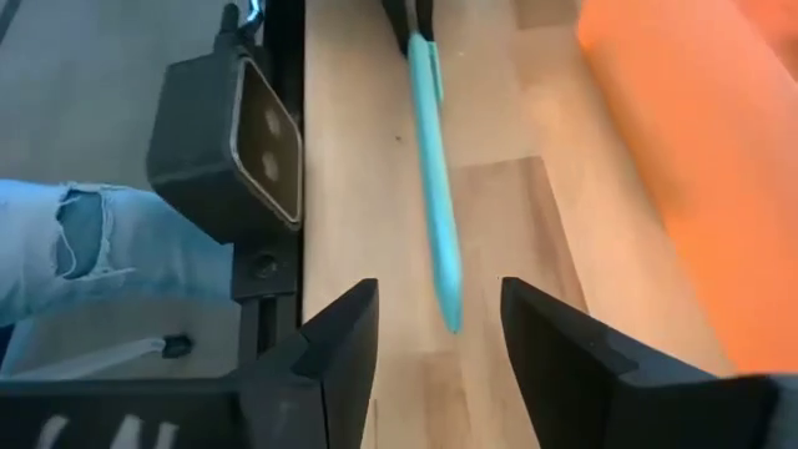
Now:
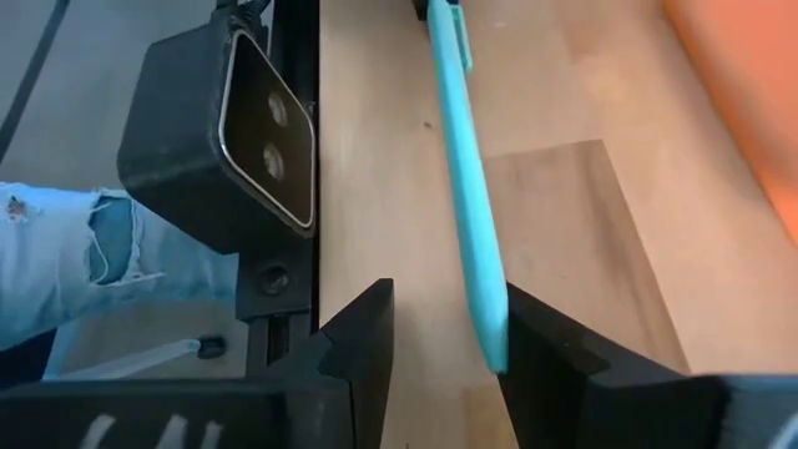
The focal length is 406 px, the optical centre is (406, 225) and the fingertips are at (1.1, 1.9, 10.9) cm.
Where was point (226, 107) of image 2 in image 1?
[237, 123]
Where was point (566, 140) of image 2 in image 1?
[513, 156]
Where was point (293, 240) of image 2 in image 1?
[282, 232]
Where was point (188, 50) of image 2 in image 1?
[203, 75]
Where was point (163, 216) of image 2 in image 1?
[178, 209]
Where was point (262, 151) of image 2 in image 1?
[261, 157]
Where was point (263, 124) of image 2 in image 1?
[262, 134]
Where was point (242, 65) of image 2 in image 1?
[248, 88]
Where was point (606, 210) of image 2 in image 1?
[542, 215]
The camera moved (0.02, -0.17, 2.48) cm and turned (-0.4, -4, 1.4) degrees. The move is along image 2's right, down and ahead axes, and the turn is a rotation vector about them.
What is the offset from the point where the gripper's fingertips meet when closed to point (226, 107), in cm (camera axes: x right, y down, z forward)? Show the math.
In image 1: (237, 123)
Lens distortion: small
Without the rotation = (237, 123) rotated by (0.4, 4, -1.4) degrees = (267, 126)
Disparity in x = 267 - 226 = 41 px
Pixels from centre = 267 - 406 = -139 px
Depth = (focal length * move right - pixels from centre * move ahead) / disparity = (406 * 0.02 - (-139) * 2.48) / 41 = (8.12 - (-344.72)) / 41 = 352.84 / 41 = 8.6 cm
Right of the camera = (x - centre x) * depth / focal length = (226 - 406) * 8.6 / 406 = -3.8 cm
Down from the camera = (y - centre y) * depth / focal length = (107 - 225) * 8.6 / 406 = -2.5 cm
From the fingertips = (right, down, depth) - fingertips = (-3.8, -2.5, 8.6) - (1.1, 1.9, 10.9) = (-4.9, -4.4, -2.3) cm
If I closed now, would that point be between the fingertips? no
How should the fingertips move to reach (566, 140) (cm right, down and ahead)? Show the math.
In image 1: (513, 156)
Lens distortion: small
Without the rotation = (513, 156) rotated by (0.4, 4, -1.4) degrees = (542, 149)
Disparity in x = 542 - 566 = -24 px
Pixels from centre = 542 - 406 = 136 px
Depth = (focal length * move right - pixels from centre * move ahead) / disparity = (406 * 0.02 - 136 * 2.48) / (-24) = (8.12 - 337.28) / (-24) = -329.16 / (-24) = 13.7 cm
Right of the camera = (x - centre x) * depth / focal length = (566 - 406) * 13.7 / 406 = 5.4 cm
Down from the camera = (y - centre y) * depth / focal length = (140 - 225) * 13.7 / 406 = -2.9 cm
From the fingertips = (right, down, depth) - fingertips = (5.4, -2.9, 13.7) - (1.1, 1.9, 10.9) = (4.3, -4.8, 2.8) cm
If I closed now, would that point be between the fingertips? no
